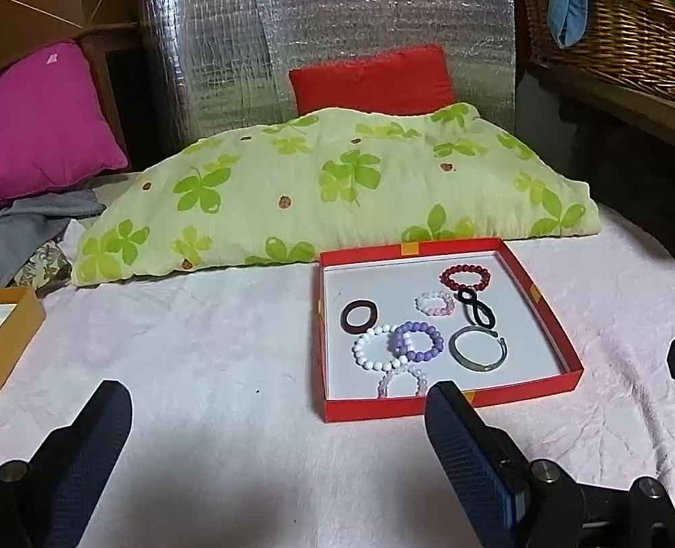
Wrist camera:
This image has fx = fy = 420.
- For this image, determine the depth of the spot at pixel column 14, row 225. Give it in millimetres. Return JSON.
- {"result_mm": 602}
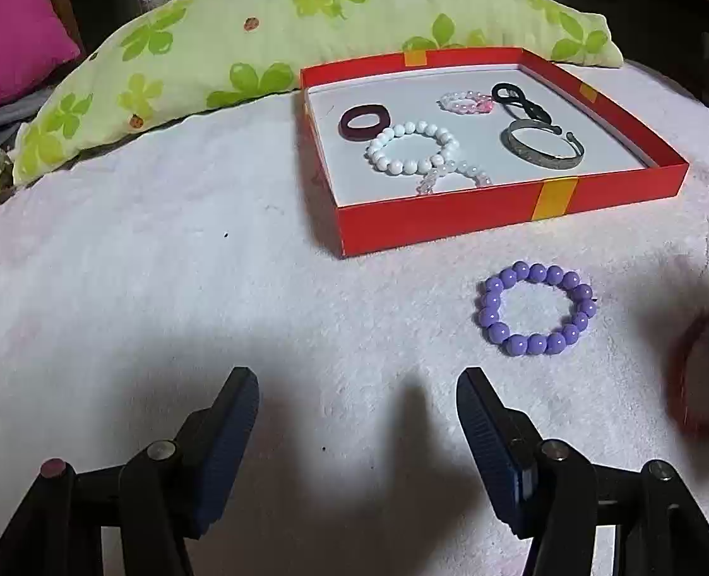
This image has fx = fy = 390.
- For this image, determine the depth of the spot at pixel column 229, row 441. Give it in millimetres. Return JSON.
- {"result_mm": 90}
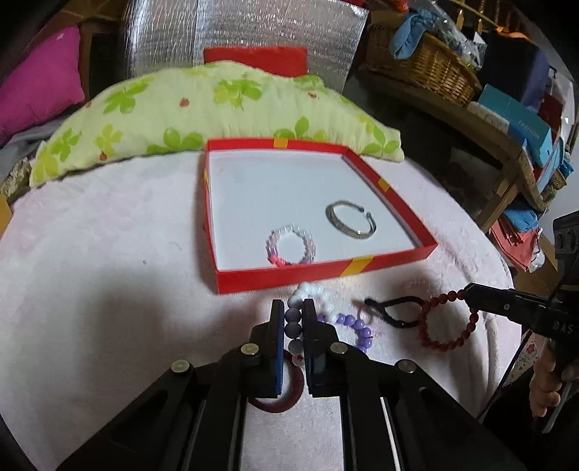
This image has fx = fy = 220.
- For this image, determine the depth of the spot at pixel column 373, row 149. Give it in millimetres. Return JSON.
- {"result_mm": 458}
